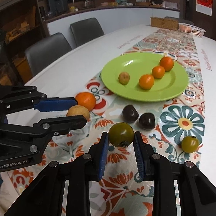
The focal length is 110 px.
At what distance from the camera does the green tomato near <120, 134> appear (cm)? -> 10.9 cm
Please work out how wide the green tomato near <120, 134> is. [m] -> 0.027 m
